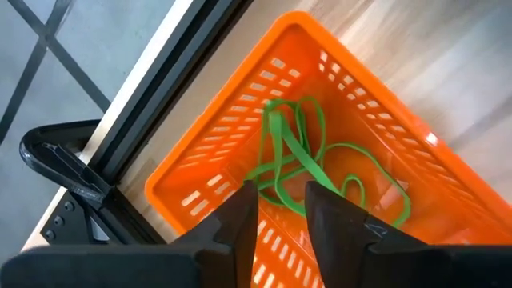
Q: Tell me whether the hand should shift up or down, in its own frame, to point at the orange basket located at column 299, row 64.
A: It's up.
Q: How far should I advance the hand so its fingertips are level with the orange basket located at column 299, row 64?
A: 3.8 cm ahead.
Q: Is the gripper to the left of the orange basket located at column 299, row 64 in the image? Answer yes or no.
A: Yes.
